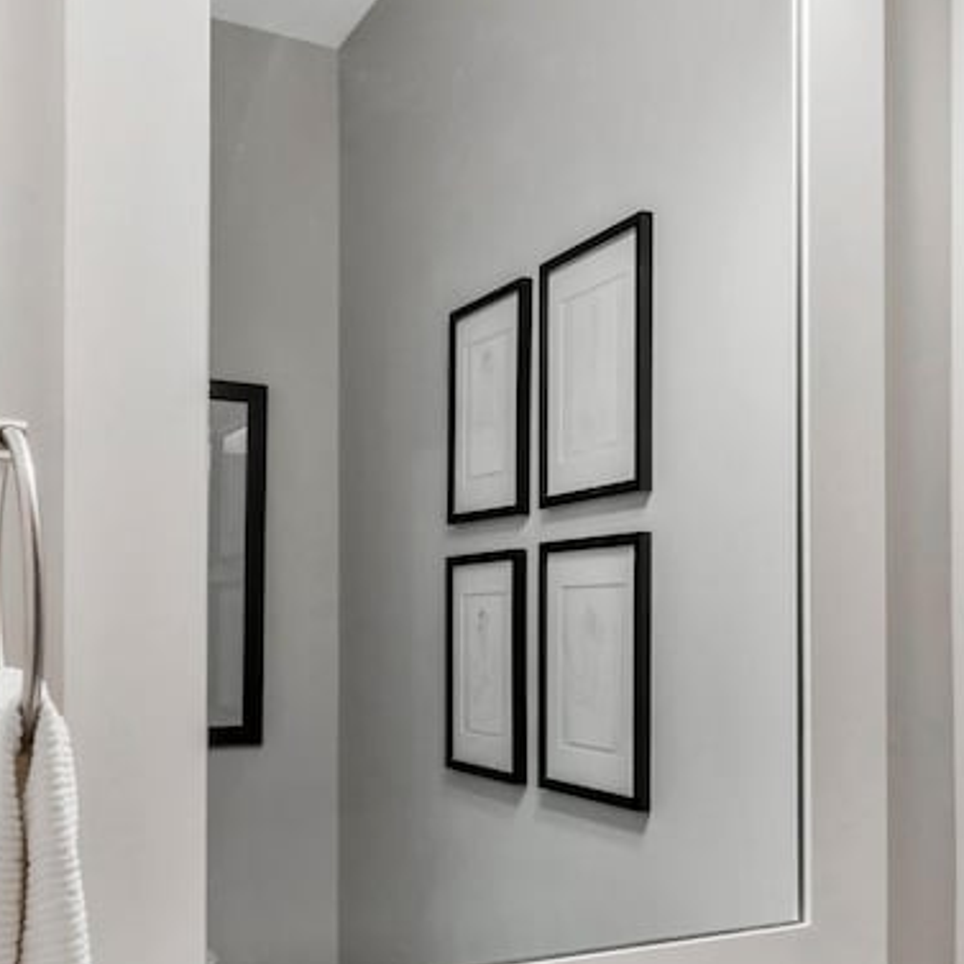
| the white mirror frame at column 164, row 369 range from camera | 106 centimeters. |
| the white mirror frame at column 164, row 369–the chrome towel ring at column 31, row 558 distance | 26 centimeters. |
